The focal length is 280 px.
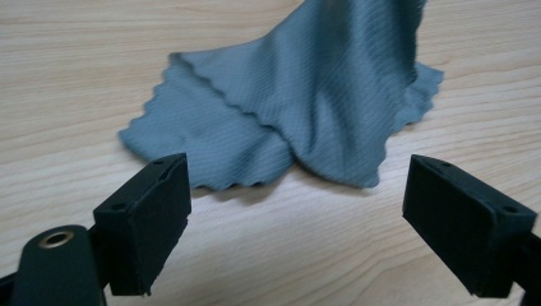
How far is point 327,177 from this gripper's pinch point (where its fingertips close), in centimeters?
3.4

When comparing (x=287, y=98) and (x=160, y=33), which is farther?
(x=160, y=33)

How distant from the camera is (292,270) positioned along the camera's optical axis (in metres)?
0.12

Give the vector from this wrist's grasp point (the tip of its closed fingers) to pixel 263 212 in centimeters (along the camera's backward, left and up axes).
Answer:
(-1.9, 1.3, -2.1)

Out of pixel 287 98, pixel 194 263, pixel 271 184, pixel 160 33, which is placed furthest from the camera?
pixel 160 33

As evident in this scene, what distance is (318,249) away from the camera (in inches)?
4.95

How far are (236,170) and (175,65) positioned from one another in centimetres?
8.6

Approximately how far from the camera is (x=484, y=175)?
156mm

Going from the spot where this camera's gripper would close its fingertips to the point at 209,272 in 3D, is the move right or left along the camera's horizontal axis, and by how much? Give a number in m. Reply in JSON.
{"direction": "left", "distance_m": 0.035}

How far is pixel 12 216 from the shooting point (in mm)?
121

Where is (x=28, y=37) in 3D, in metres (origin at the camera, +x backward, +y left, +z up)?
(-0.179, 0.158, 0.075)

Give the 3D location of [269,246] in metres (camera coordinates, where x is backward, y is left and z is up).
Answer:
(-0.124, 0.000, -0.042)

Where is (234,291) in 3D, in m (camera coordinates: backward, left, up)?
(-0.114, 0.015, -0.057)

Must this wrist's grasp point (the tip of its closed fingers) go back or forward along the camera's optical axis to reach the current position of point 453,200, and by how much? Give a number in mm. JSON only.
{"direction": "back", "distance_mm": 42}

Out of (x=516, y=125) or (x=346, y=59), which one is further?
(x=516, y=125)

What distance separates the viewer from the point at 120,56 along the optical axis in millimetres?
178

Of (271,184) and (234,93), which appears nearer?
(271,184)

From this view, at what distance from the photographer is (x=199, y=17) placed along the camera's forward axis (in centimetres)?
20.8

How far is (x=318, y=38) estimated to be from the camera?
162 millimetres

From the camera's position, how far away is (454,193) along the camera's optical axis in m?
0.07

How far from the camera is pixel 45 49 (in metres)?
0.17

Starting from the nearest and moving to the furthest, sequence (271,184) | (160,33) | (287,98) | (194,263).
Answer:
(194,263)
(271,184)
(287,98)
(160,33)

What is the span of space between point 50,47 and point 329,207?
0.652ft

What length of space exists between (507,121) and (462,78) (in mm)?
42

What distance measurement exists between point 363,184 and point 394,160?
0.03 m
